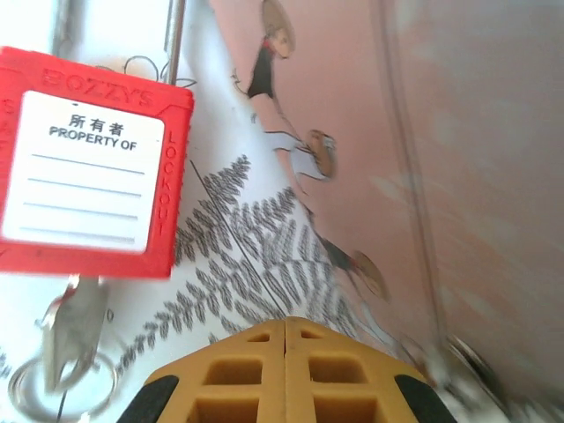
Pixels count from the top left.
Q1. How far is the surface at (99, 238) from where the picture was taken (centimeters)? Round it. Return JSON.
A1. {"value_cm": 7}

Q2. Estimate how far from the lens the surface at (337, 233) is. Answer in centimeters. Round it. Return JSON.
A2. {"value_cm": 9}

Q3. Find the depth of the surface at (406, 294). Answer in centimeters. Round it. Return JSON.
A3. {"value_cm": 7}

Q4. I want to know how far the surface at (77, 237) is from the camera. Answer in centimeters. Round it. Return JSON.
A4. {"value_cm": 7}

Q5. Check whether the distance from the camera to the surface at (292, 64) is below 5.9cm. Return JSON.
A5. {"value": false}

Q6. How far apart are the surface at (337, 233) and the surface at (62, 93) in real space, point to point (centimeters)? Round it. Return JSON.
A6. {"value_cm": 7}

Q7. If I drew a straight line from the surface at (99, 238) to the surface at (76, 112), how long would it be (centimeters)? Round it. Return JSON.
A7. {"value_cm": 3}

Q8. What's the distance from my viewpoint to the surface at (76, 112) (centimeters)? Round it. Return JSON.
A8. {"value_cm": 7}

